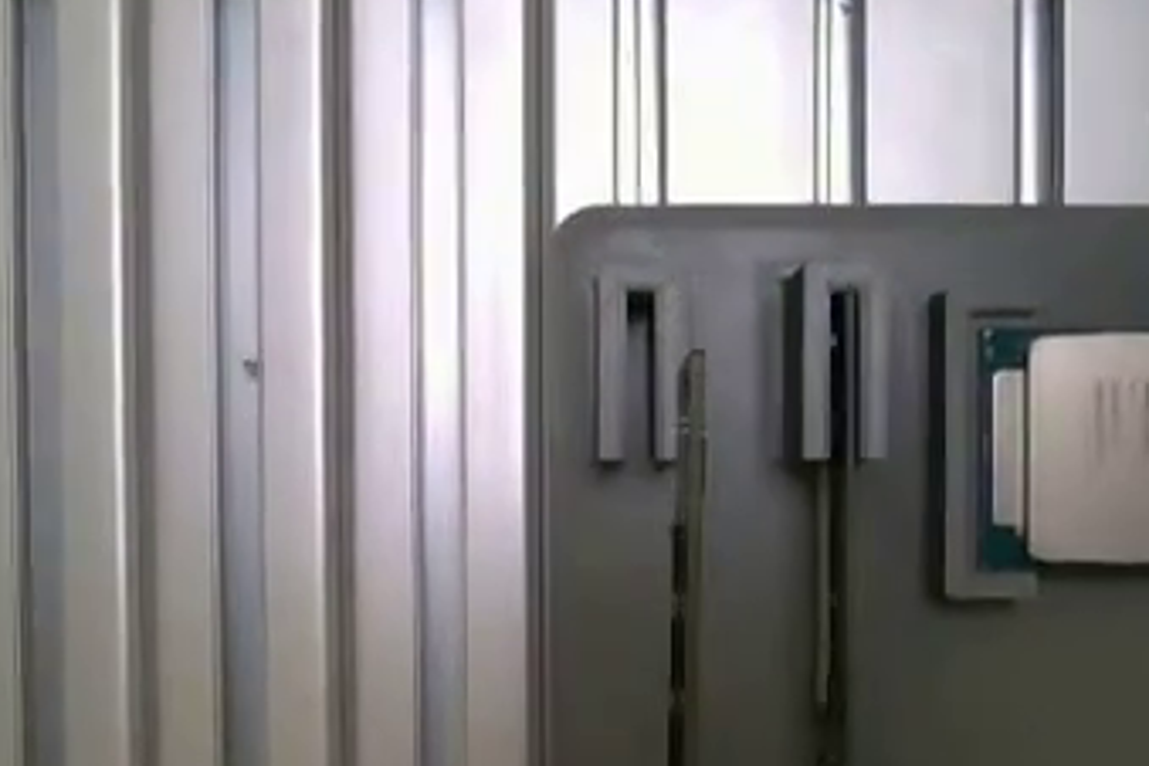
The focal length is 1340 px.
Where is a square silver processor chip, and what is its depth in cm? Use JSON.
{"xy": [1130, 408], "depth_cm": 24.3}
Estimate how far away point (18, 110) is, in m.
0.266
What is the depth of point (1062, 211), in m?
0.256
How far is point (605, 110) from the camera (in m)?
0.263
